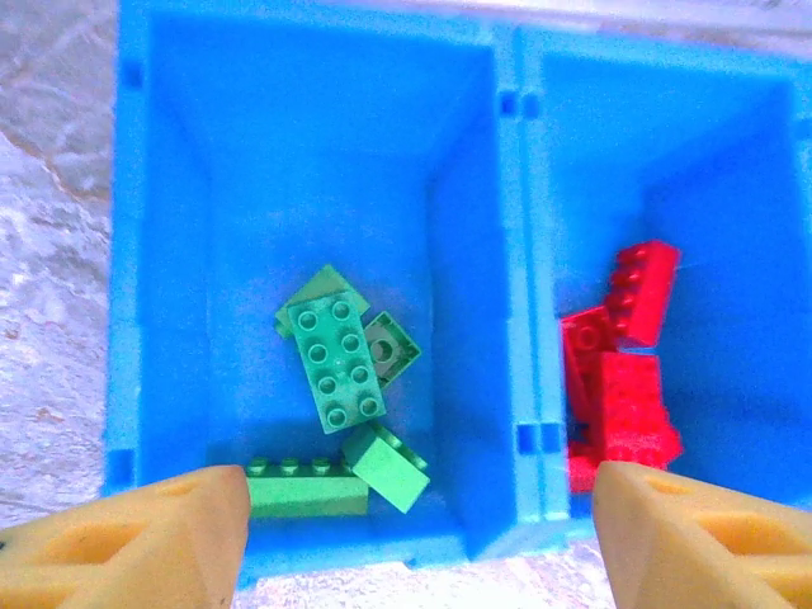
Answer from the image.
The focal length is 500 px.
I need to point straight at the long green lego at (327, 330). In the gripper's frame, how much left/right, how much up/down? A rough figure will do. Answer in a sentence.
It's 0.04 meters left and 0.04 meters down in the gripper's frame.
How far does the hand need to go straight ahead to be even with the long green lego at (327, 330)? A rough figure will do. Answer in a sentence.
That'd be 0.14 meters.
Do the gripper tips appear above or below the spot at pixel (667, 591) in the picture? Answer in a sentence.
The gripper tips appear above the spot at pixel (667, 591) in the picture.
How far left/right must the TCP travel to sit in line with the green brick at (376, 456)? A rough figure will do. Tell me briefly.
Close to 0.02 meters left.
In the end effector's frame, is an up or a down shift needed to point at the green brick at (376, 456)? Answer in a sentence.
In the tool frame, pointing straight at the green brick at (376, 456) requires the gripper to move down.
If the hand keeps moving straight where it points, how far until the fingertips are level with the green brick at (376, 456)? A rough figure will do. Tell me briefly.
Looks like 0.10 meters.
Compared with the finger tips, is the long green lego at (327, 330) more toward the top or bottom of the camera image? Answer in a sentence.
The long green lego at (327, 330) is nearer the top of the camera image than the finger tips.
